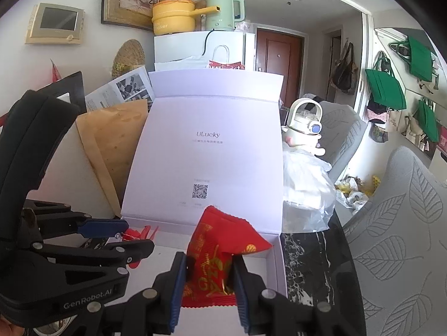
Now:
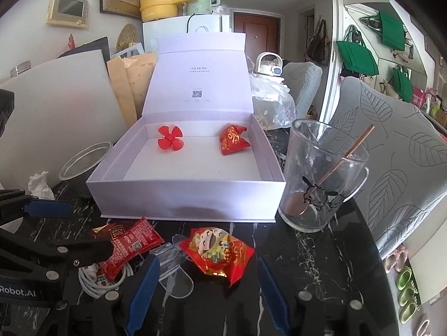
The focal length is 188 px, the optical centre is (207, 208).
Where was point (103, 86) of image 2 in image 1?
[73, 156]
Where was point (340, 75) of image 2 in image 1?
[367, 108]
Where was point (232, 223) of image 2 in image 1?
out of view
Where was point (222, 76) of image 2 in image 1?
[242, 157]
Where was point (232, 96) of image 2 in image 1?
[253, 200]
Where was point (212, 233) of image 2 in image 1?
out of view
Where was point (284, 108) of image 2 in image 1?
[323, 213]
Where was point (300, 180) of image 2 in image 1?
out of view
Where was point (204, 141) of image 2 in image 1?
hidden
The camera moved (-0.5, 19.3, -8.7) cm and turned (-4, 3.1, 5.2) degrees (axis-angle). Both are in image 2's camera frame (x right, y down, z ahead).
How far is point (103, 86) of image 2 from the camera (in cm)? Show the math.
In image 1: (73, 156)
Lens distortion: too large to triangulate
Depth by eye ~ 30.9 cm
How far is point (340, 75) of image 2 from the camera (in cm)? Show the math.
In image 1: (367, 108)
Lens distortion: too large to triangulate
Depth by eye ~ 112.1 cm
